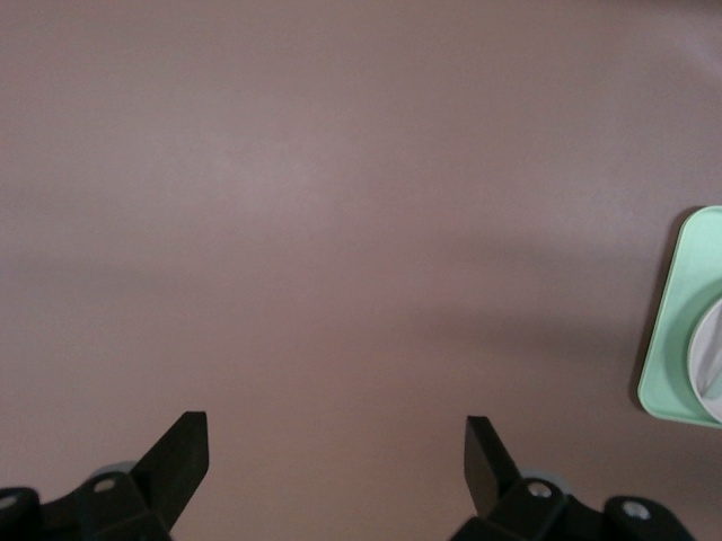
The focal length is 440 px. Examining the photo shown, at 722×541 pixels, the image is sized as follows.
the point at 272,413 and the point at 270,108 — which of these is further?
the point at 272,413

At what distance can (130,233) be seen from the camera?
556 mm

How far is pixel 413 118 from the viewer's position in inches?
20.39

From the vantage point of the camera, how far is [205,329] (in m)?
0.57

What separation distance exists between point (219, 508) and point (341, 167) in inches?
19.47

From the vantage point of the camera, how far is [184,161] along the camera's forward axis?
539 mm

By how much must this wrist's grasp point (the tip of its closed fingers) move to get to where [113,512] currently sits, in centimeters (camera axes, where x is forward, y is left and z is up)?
(-7.1, 4.4, 1.1)

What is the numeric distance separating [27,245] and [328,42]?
46.4 centimetres

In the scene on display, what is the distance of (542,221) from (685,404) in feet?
0.97

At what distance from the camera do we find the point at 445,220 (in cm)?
53.3

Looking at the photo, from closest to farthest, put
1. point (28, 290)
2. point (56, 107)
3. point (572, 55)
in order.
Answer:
1. point (572, 55)
2. point (56, 107)
3. point (28, 290)

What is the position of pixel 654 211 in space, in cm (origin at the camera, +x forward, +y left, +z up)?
(51.8, -34.7, 7.7)

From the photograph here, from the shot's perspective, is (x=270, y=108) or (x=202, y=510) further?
(x=202, y=510)

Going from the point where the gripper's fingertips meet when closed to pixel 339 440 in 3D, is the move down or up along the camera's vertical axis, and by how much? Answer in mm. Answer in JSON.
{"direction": "down", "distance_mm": 157}

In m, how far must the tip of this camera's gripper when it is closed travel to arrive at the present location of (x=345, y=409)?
0.43

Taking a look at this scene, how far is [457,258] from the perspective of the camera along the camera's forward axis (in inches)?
21.22

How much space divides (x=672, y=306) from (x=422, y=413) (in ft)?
1.10

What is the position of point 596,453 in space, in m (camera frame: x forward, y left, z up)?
(0.564, -0.302, -0.232)

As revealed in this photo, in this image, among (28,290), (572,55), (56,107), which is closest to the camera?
(572,55)

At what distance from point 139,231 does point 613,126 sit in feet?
1.94

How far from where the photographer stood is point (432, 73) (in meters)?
0.51

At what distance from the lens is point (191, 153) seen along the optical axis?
53.7 centimetres

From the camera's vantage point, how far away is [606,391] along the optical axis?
1.813 ft

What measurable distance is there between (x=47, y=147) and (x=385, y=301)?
46.7 cm

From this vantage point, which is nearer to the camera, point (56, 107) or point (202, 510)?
point (56, 107)

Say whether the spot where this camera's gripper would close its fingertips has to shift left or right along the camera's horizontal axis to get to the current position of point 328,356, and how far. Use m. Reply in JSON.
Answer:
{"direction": "left", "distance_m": 0.036}

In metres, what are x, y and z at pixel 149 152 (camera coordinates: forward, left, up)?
(0.540, 0.267, 0.152)
